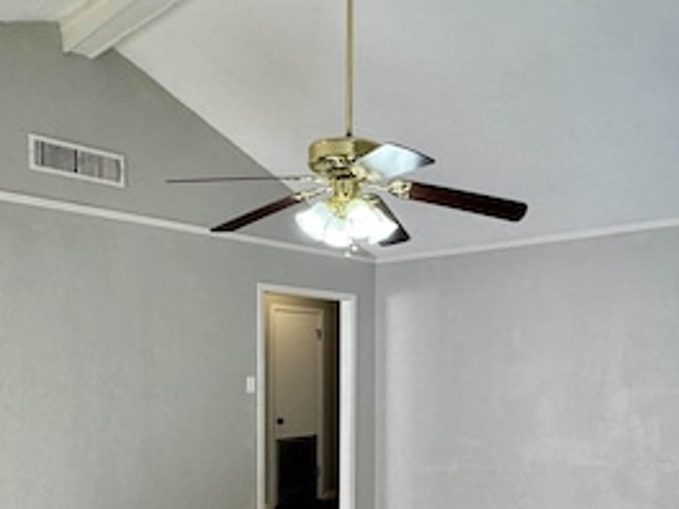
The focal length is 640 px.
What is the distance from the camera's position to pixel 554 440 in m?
4.29

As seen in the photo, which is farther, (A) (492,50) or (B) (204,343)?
(B) (204,343)

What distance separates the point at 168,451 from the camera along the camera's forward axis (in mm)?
4100

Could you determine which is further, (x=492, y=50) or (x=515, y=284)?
(x=515, y=284)

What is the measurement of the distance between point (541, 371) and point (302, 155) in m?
2.26

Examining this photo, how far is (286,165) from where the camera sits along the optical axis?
483 centimetres

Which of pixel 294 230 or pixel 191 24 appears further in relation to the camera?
pixel 294 230

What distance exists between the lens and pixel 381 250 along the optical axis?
5406mm

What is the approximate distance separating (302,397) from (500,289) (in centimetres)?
271

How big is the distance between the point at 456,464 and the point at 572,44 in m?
3.14

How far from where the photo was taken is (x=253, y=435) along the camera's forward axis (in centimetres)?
452

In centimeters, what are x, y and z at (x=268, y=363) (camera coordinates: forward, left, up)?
(621, 67, -112)

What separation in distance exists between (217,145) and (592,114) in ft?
8.09

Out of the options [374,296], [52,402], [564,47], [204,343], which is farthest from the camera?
[374,296]

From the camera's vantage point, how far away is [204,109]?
453 cm

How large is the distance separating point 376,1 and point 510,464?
125 inches

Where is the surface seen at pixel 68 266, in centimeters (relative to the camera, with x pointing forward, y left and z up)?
(387, 154, -12)

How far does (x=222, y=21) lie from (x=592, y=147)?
81.9 inches

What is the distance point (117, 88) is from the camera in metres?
4.25

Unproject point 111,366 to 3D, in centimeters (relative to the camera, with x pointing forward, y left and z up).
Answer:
(394, 137, -72)

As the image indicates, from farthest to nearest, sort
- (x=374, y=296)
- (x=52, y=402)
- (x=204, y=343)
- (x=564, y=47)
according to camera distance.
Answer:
(x=374, y=296)
(x=204, y=343)
(x=52, y=402)
(x=564, y=47)

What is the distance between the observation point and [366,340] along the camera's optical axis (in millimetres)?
5465

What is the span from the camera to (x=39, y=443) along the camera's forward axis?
3586 mm
